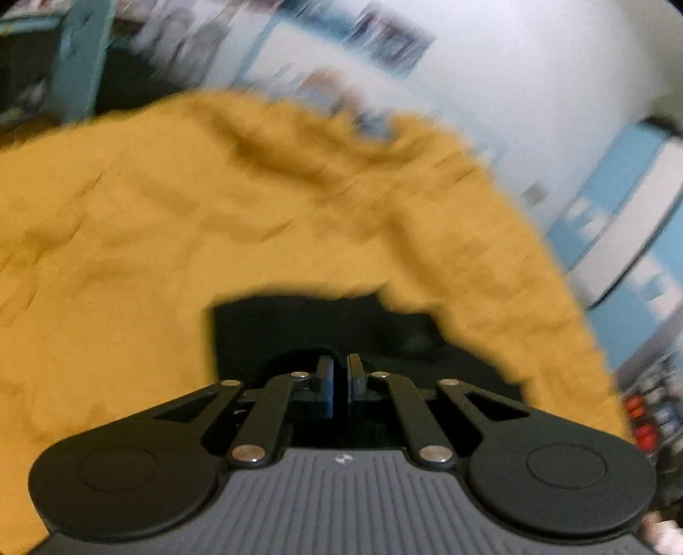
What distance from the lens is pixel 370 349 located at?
37.5 cm

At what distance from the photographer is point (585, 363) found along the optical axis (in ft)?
1.962

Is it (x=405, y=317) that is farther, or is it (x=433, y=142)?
(x=433, y=142)

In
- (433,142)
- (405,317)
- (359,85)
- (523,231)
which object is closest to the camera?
(405,317)

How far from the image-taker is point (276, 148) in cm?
59.9

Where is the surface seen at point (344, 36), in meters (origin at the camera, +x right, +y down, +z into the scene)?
(0.004, -1.366, 1.363)

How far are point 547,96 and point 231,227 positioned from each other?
2.193 meters

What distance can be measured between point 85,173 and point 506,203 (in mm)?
1178

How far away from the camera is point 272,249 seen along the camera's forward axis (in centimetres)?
43.1

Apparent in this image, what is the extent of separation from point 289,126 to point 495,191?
30.19 inches

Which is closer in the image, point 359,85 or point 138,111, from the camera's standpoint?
point 138,111

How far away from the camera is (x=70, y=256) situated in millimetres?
236

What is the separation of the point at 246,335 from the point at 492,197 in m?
1.006

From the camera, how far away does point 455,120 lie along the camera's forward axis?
1.661m

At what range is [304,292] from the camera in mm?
376

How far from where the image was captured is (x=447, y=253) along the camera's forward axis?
25.87 inches

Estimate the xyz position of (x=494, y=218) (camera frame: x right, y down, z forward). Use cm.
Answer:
(45.8, -20.3, 87.5)

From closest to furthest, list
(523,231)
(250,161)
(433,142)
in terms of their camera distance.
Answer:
(250,161), (523,231), (433,142)

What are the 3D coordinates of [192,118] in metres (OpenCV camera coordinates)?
(-0.320, -0.353, 0.555)

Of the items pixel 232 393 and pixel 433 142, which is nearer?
pixel 232 393

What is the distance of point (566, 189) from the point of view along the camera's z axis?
1.910m

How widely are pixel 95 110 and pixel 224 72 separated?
42.03 inches

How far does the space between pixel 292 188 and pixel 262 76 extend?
1327mm
